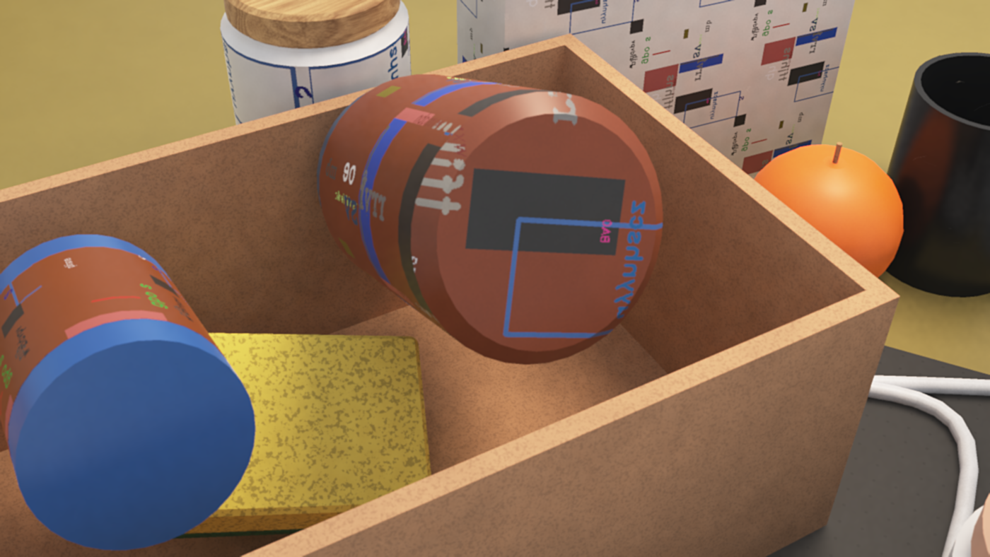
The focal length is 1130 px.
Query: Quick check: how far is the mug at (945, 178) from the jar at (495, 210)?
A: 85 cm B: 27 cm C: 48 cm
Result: B
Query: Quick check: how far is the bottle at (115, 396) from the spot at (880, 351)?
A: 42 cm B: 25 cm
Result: B
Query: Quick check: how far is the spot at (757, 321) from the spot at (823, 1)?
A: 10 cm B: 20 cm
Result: B
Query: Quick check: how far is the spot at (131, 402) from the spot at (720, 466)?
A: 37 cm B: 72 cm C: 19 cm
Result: C
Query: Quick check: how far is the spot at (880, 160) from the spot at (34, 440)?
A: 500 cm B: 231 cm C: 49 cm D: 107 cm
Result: C
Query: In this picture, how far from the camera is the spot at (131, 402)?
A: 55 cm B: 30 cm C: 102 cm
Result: B
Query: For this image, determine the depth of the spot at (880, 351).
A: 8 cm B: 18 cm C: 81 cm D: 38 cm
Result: D
